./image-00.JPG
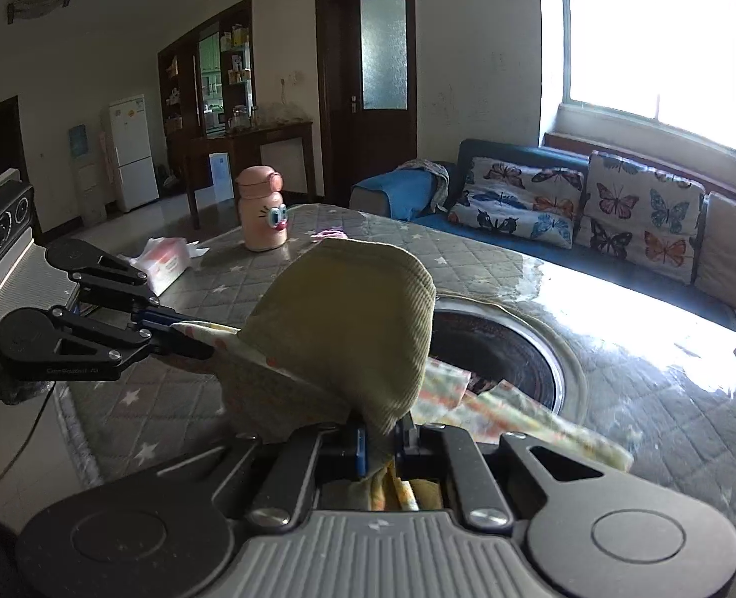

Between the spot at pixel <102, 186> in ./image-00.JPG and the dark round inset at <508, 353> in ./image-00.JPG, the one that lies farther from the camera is the spot at pixel <102, 186> in ./image-00.JPG.
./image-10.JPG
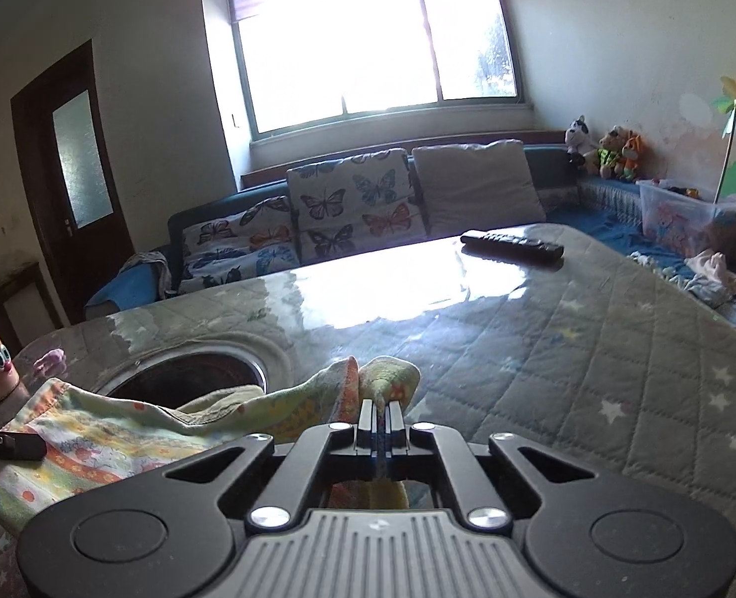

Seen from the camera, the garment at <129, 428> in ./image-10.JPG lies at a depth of 20.4cm.
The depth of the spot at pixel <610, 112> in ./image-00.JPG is 186.1cm.
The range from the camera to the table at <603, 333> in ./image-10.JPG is 29.3cm.
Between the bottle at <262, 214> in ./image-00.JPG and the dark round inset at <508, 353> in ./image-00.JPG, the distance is 46.4cm.
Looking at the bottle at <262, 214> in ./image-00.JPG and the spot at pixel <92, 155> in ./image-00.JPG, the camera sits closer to the bottle at <262, 214> in ./image-00.JPG.
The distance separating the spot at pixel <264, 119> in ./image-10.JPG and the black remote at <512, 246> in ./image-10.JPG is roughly 248.9cm.
